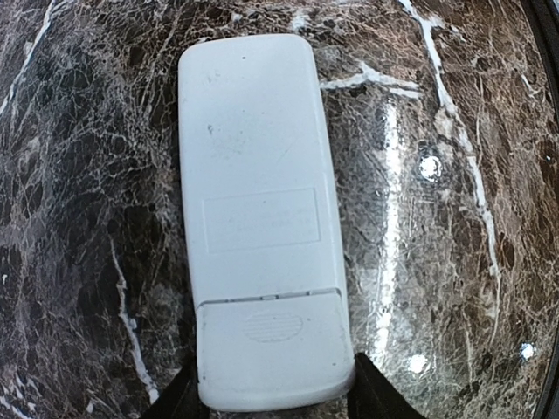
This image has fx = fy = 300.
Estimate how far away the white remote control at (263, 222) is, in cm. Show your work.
Actual span ~ 5.2 cm
Edges: (186, 229), (338, 216)
Span in pixels = sqrt((338 - 186)**2 + (229 - 216)**2) = 153 px
Distance from the camera = focal length * actual span / span in pixels = 300 * 5.2 / 153 = 10.2 cm
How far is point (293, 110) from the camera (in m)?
0.102
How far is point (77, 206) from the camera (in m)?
0.117
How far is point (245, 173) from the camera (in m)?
0.100
